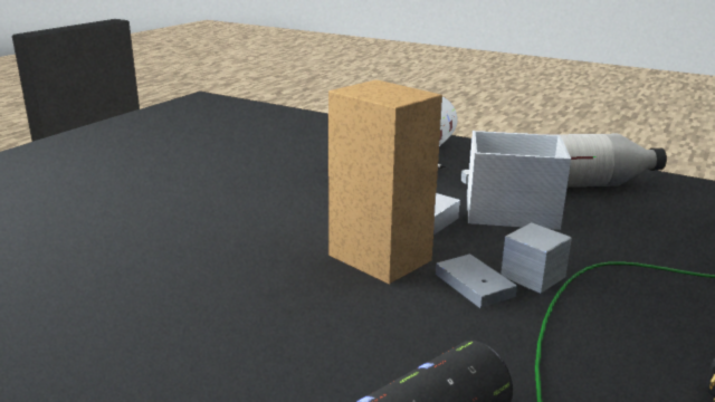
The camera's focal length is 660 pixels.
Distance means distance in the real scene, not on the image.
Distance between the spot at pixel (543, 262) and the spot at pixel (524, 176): 0.149 metres
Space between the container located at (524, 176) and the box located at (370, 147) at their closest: 0.102 metres
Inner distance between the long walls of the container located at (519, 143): 0.078 metres
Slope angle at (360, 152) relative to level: 90°
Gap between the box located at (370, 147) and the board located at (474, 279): 0.019 metres
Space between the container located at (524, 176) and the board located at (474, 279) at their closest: 0.099 metres
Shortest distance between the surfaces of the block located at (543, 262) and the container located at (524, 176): 0.084 metres
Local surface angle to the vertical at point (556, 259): 0°
